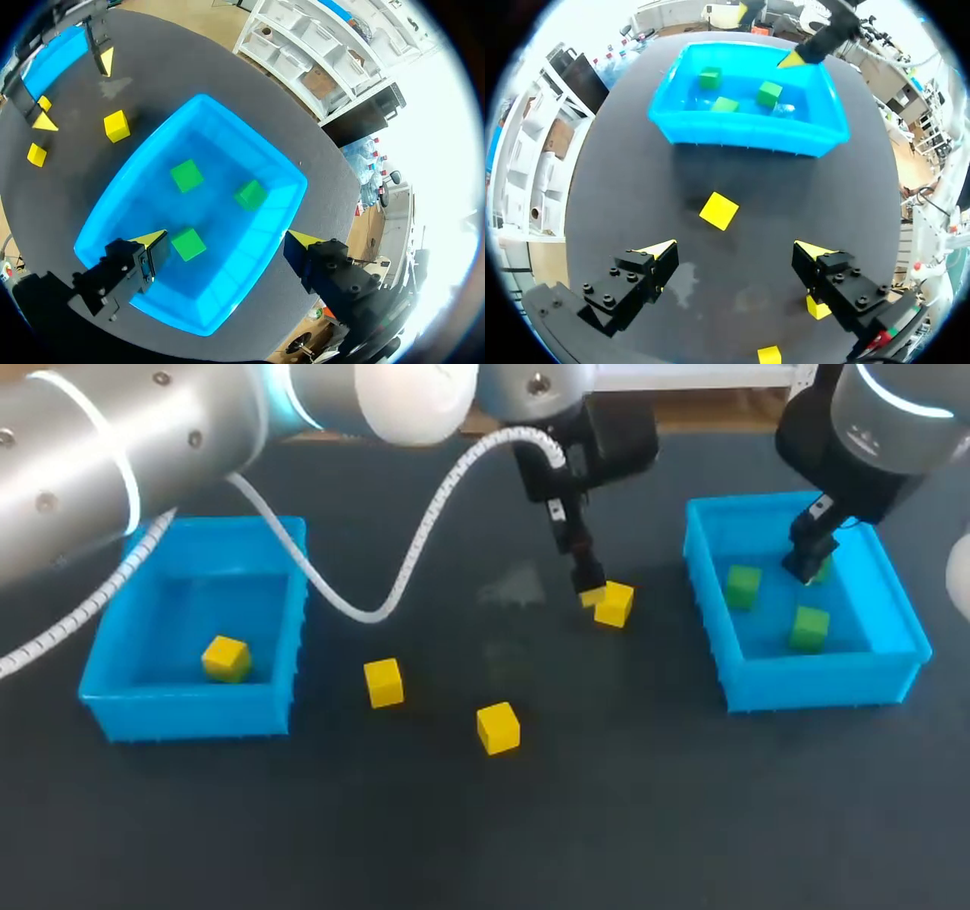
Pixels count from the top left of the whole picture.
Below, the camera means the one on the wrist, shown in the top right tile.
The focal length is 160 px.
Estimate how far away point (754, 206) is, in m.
0.19
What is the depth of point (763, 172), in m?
0.20
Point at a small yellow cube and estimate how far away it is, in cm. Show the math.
Position in the image: (718, 210)
Edges: (706, 202), (732, 219)
Size in pixels = √((732 − 706)² + (219 − 202)²) = 31 px
True size ≈ 3.1 cm
Depth = focal length × true size ÷ size in pixels = 160 × 3.1 ÷ 31 = 16.0 cm
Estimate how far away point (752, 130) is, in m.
0.16
